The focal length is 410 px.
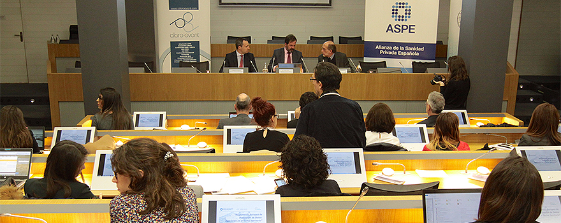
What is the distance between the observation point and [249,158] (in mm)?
3148

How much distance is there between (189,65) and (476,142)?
15.4ft

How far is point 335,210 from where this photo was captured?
7.09 feet

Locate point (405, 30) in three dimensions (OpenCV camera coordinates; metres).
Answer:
(2.44, -1.58, 8.10)

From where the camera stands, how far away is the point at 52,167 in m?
2.30

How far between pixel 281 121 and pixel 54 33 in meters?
7.53

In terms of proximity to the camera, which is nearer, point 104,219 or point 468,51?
point 104,219

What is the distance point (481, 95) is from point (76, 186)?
18.4 ft

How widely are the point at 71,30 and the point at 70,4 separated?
3.68ft

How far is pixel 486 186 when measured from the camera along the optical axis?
157cm

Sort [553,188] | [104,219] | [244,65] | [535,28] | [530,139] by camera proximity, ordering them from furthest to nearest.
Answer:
[535,28] → [244,65] → [530,139] → [553,188] → [104,219]

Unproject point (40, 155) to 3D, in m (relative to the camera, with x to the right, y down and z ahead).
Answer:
(-1.87, 0.34, 3.23)

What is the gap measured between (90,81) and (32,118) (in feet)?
7.39

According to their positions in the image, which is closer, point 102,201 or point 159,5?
point 102,201

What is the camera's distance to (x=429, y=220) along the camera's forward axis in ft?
6.57

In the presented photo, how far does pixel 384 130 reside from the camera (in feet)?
11.7

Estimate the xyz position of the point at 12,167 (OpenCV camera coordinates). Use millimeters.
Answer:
(-1926, 401, 2979)

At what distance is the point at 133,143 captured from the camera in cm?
171

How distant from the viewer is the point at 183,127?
192 inches

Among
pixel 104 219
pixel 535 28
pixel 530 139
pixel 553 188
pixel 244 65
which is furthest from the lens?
pixel 535 28

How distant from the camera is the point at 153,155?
5.56 feet

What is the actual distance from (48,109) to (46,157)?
16.4 ft

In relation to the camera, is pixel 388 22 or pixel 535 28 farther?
pixel 535 28
